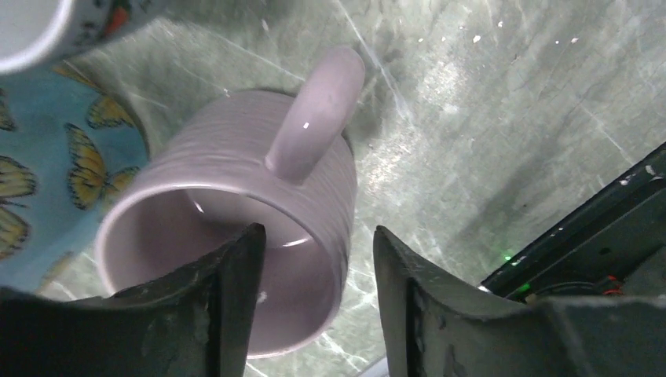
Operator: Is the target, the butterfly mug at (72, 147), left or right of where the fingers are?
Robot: Left.
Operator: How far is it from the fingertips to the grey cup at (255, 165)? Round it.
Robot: About 0.05 m.
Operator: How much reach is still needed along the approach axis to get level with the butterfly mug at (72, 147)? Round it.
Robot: About 0.02 m.
